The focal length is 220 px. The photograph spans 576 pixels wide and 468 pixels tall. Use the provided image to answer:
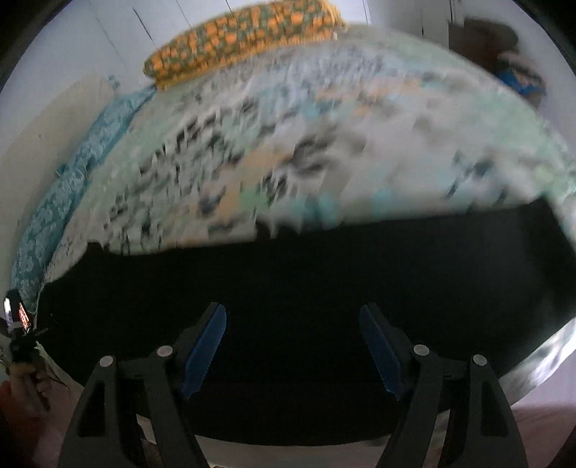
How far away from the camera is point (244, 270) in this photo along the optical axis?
186 millimetres

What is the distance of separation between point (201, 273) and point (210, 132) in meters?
0.32

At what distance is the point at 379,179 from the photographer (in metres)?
0.21

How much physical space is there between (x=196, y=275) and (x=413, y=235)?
19.7 cm

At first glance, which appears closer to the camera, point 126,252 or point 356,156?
point 356,156

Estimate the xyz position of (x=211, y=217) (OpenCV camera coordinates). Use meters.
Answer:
(-0.094, -0.036, 0.251)

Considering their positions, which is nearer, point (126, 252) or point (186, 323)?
point (186, 323)

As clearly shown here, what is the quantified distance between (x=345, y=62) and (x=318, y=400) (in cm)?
64.7

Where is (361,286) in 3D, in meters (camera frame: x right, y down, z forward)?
(0.050, 0.028, 0.151)

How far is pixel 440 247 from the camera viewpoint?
14.8 centimetres

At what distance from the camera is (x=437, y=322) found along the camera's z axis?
121mm

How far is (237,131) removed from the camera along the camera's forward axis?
34.5 cm

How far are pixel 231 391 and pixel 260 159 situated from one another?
27.1cm

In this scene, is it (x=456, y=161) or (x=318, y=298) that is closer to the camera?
(x=318, y=298)

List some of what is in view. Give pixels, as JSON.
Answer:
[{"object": "orange-dotted pillow", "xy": [238, 39]}]

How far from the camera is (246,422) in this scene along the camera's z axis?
12.3 centimetres

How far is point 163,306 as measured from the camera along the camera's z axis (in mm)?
191

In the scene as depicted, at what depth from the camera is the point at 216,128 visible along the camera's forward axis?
1.248 feet
